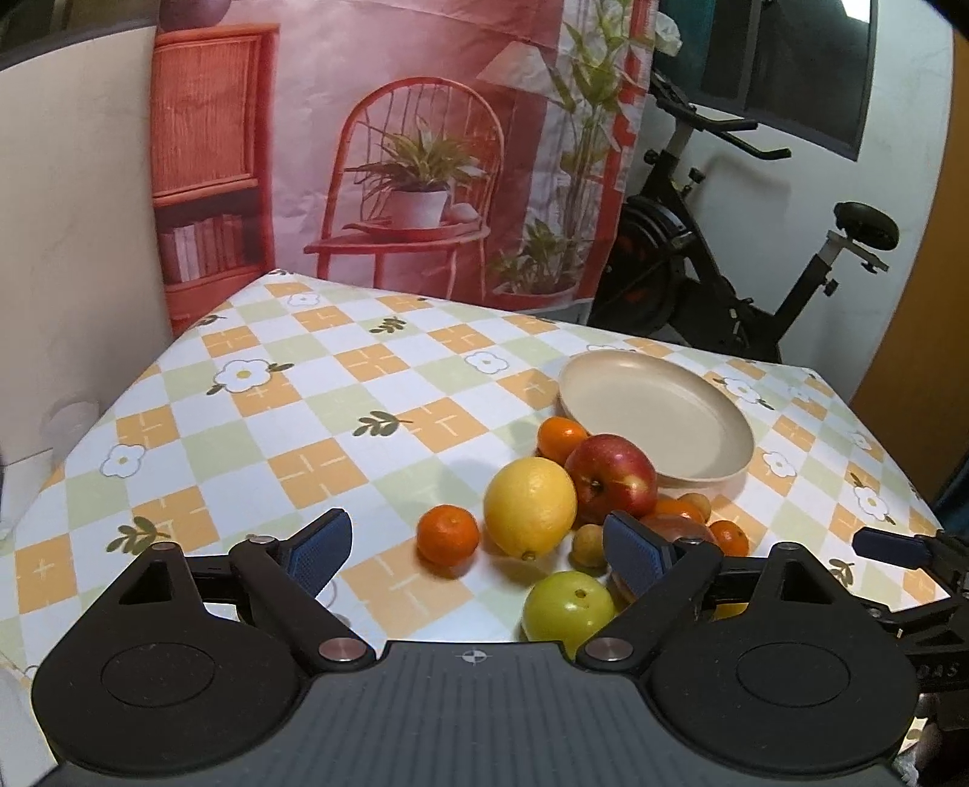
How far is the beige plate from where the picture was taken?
About 39.2 cm.

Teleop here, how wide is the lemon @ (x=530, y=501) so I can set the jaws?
About 5.3 cm.

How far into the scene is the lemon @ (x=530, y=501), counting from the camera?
About 24.9 cm.

